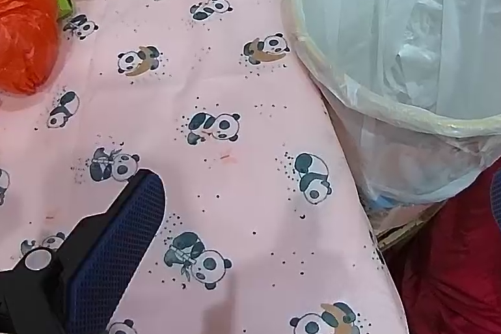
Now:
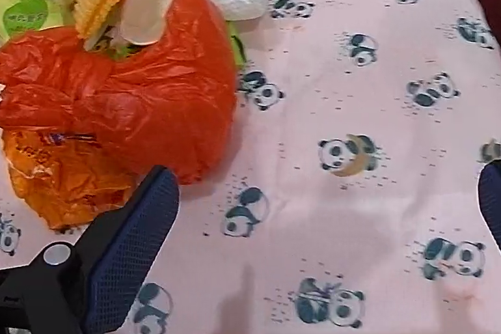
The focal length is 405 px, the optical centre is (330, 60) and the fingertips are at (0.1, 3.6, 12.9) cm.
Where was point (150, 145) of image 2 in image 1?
out of view
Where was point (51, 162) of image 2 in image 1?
out of view
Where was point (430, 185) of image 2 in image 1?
[197, 74]
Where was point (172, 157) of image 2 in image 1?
[9, 66]
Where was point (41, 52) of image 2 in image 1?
out of view
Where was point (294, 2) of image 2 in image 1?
out of view
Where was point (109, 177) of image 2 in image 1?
out of view
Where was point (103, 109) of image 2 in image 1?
out of view
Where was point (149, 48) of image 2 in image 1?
out of view
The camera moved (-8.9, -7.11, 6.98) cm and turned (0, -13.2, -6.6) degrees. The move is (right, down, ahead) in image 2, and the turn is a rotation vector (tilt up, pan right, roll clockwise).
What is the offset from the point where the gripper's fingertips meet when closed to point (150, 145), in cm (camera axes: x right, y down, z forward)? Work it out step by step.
In image 1: out of view, so can't triangulate
Estimated depth ≈ 18.8 cm
Right of the camera ≈ -9.1 cm
Down from the camera ≈ 4.3 cm
From the fingertips = (right, down, depth) - fingertips = (-9.1, 4.3, 18.8) - (0.1, 3.6, 12.9) = (-9.2, 0.7, 5.9) cm
Between the fingers? no
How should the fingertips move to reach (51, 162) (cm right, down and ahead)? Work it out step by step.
In image 1: out of view, so can't triangulate
Estimated depth ≈ 19.5 cm
Right of the camera ≈ -16.8 cm
Down from the camera ≈ 6.1 cm
From the fingertips = (right, down, depth) - fingertips = (-16.8, 6.1, 19.5) - (0.1, 3.6, 12.9) = (-16.9, 2.5, 6.6) cm
Between the fingers? no
